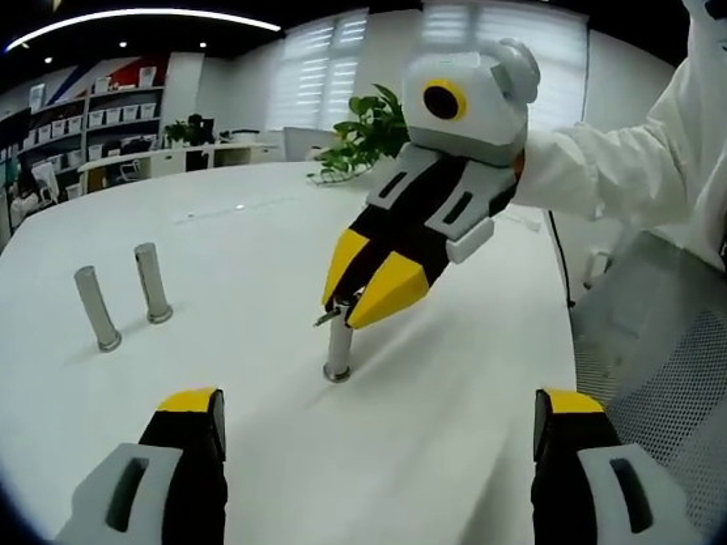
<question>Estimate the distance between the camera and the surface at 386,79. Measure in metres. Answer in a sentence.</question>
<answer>Measured from the camera, the surface at 386,79 is 2.33 m away.</answer>
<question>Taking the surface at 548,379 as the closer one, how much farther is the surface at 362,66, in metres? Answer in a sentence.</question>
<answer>The surface at 362,66 sits deeper in the scene than the surface at 548,379, by 2.23 m.</answer>
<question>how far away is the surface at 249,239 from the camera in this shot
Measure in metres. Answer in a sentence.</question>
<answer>The camera is separated from the surface at 249,239 by 0.36 m.</answer>
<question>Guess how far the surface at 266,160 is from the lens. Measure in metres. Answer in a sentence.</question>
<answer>From the viewpoint of this photo, the surface at 266,160 is 2.84 m away.</answer>
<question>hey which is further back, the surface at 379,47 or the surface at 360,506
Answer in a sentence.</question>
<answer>Comparing the surface at 379,47 with the surface at 360,506, the object at greater depth is the surface at 379,47.</answer>
